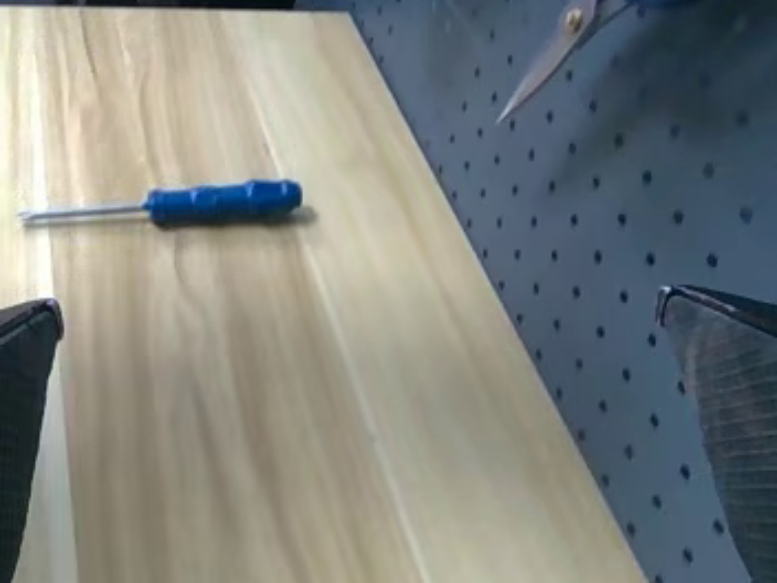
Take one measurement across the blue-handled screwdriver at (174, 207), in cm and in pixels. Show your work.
Actual span ≈ 14.8 cm
Edges: (20, 217), (300, 199)
Span in pixels = √((300 − 20)² + (217 − 199)²) = 281 px
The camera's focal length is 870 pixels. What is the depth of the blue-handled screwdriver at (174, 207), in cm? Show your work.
Distance from the camera = focal length × actual span ÷ span in pixels = 870 × 14.8 ÷ 281 = 45.8 cm
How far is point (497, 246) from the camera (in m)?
0.461
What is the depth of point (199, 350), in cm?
40.9
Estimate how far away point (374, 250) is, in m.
0.474
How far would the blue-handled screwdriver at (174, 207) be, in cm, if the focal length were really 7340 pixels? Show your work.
Distance from the camera = focal length × actual span ÷ span in pixels = 7340 × 14.8 ÷ 281 = 386.6 cm
